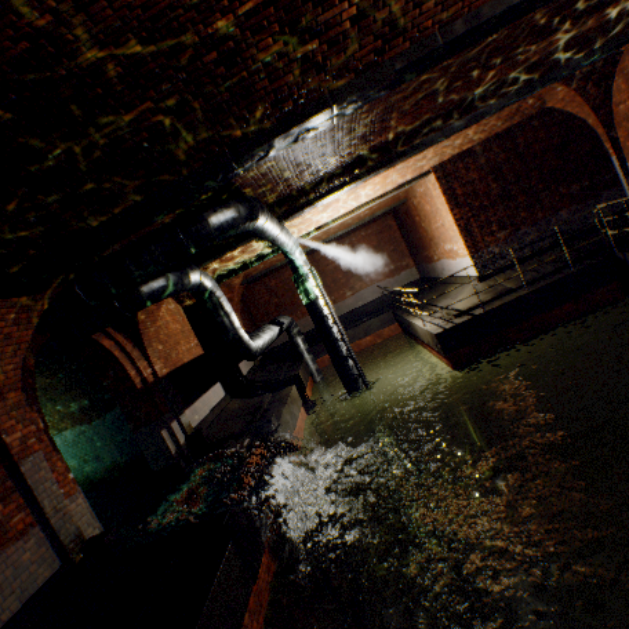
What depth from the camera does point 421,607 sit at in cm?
975

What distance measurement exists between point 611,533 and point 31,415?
12.1 m

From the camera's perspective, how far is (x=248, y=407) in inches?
543

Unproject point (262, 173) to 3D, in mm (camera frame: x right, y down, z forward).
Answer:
(-912, -2386, 7749)

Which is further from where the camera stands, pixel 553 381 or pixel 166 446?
pixel 553 381

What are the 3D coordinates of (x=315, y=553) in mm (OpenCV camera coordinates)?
(3, 5281, 9311)

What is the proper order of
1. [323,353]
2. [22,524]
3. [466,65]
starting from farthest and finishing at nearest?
1. [323,353]
2. [466,65]
3. [22,524]

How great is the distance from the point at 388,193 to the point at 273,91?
10.8 meters

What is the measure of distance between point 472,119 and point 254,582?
9626mm

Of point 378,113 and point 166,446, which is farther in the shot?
point 166,446

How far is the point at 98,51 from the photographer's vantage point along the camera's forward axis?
3.20 metres

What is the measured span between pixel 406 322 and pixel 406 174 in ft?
20.3

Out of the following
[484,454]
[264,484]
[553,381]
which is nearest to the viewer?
[264,484]

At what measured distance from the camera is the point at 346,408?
76.2 ft

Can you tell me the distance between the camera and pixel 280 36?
4.01 metres

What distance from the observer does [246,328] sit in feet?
73.1

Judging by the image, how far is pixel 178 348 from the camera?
13065 millimetres

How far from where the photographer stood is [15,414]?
231 inches

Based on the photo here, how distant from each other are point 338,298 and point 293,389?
1129cm

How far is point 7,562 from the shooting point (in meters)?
4.99

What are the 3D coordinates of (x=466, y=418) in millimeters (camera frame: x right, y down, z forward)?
(4906, 3440, 14456)

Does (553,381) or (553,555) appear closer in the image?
(553,555)

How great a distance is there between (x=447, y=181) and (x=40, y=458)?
13.4 m
